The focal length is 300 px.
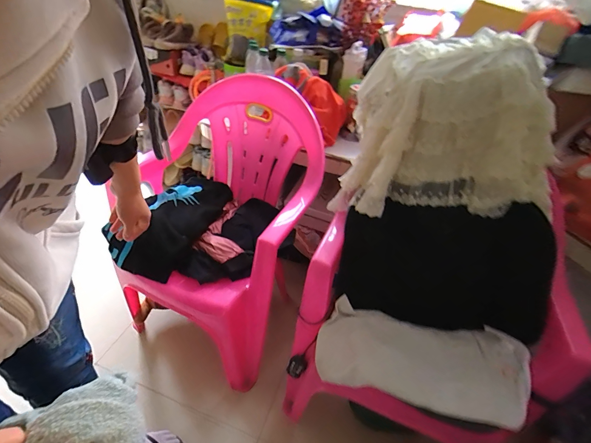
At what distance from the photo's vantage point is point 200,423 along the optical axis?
0.897 meters

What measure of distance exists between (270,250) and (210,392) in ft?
1.823

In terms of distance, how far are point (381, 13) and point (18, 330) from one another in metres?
1.119

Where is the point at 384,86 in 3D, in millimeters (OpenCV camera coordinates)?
(196, -295, 662)

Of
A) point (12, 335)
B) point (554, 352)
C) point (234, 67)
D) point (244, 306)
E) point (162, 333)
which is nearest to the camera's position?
point (12, 335)

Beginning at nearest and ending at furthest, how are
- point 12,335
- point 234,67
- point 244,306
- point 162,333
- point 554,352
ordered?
point 12,335 < point 554,352 < point 244,306 < point 162,333 < point 234,67

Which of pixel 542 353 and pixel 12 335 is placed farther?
pixel 542 353

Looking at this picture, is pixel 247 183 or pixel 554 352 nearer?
pixel 554 352

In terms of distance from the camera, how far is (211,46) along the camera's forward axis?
4.231 feet

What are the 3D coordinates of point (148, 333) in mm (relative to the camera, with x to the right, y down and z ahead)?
(-517, 393, 1065)

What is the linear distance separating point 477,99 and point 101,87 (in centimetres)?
60.6

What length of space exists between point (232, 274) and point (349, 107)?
0.626m

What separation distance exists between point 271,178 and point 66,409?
79.4cm

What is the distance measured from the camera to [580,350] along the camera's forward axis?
21.30 inches

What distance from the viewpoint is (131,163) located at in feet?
1.668

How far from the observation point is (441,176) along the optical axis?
0.672 m

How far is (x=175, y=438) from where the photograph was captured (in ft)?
2.762

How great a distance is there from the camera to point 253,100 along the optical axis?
940mm

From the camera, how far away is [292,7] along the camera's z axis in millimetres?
1156

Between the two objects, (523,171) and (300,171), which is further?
(300,171)

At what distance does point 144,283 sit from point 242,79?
674 mm

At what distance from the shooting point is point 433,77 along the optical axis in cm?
57.1

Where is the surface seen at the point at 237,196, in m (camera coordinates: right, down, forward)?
(-0.201, -0.086, 1.039)
